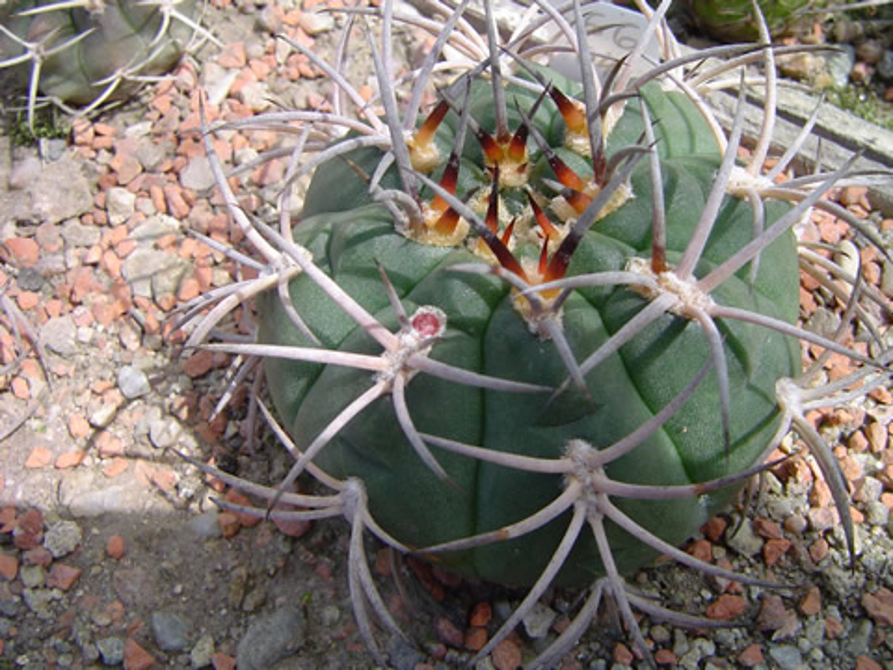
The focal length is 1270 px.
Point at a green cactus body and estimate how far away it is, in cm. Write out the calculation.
Position in the image: (534, 356)
Opposite edges: (270, 382), (795, 319)
Span in pixels = sqrt((795 - 270)^2 + (382 - 319)^2) = 529 px
True span ≈ 9.4 cm
Distance from the camera = focal length * true span / span in pixels = 1270 * 9.4 / 529 = 22.6 cm
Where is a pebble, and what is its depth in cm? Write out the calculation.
Position in the image: (60, 192)
Opposite edges: (36, 218), (80, 170)
Span in pixels = sqrt((80 - 36)^2 + (218 - 170)^2) = 65 px
True span ≈ 1.8 cm
Distance from the camera = focal length * true span / span in pixels = 1270 * 1.8 / 65 = 35.2 cm
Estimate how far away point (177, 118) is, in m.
0.355
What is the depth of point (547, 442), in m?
0.217
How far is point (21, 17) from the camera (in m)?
0.329
